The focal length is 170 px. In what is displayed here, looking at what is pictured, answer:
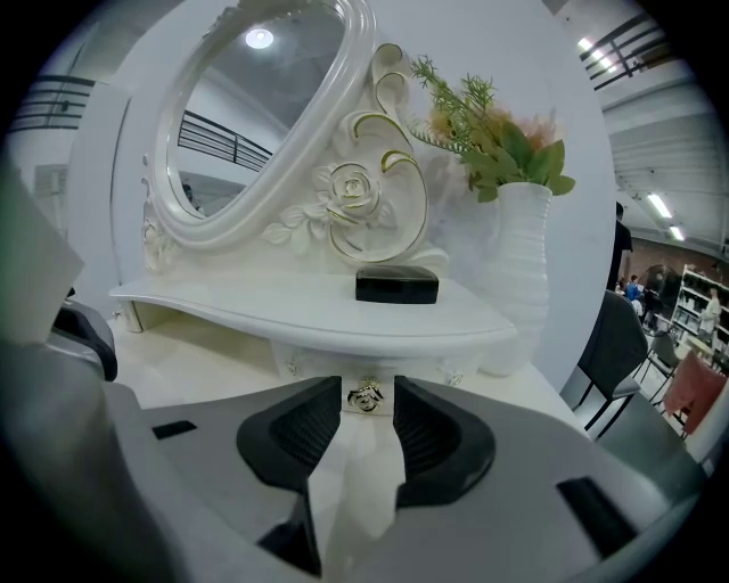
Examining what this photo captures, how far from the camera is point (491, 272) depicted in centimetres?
14.9

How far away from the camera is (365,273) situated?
13.7 centimetres

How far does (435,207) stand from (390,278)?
158 millimetres

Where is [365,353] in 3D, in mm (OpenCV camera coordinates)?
(0, 32, 87)

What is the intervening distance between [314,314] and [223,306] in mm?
81

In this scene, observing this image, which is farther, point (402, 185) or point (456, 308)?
point (402, 185)

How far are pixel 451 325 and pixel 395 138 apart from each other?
0.665 feet

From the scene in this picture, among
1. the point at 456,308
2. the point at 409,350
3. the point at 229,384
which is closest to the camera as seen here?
the point at 409,350

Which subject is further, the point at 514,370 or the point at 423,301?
the point at 514,370

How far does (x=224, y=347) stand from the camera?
0.651 feet

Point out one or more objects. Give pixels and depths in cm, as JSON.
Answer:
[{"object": "raised shelf", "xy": [306, 314], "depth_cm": 11.1}, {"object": "gold knob", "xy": [366, 396], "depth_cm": 11.3}]

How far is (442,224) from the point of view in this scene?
0.217m

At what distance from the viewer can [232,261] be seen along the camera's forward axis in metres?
0.234

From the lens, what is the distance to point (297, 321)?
102 millimetres

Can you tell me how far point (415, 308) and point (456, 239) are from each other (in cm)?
15.7

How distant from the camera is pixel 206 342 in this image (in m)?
0.204

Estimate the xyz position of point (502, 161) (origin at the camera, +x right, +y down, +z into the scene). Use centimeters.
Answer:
(12.9, -12.2, 11.2)

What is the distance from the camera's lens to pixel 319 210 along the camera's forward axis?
0.634 feet
